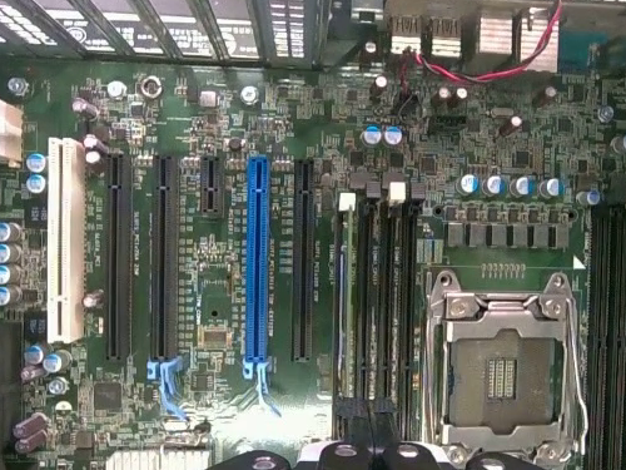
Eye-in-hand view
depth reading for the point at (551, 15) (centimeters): 20.1
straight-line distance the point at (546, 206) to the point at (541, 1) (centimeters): 8.9
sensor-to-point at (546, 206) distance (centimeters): 23.1
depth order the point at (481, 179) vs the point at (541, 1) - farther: point at (481, 179)
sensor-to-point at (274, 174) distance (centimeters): 22.9
